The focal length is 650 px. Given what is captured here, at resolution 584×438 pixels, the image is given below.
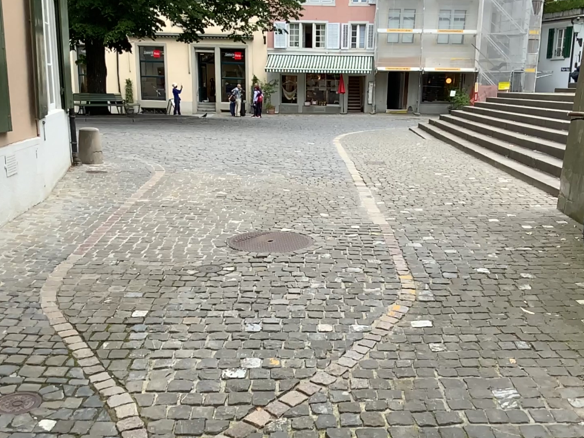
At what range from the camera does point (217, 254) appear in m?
4.97

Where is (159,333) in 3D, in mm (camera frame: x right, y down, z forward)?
(-722, 626, 3547)

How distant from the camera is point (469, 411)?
2.67 meters

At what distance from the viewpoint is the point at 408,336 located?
3.50 meters

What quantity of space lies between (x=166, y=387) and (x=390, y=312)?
1.50 meters

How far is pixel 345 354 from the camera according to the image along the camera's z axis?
10.8ft

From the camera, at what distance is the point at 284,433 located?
2.58 meters

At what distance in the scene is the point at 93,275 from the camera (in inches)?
176

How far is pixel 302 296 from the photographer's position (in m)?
4.13

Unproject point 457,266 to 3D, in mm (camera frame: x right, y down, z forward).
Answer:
(1223, 352, 4738)

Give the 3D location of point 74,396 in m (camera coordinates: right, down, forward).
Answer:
(-0.95, 0.78, 2.84)

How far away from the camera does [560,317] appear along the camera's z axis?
3.68m

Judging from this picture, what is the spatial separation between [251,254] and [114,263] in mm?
1007

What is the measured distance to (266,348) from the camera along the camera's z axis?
133 inches
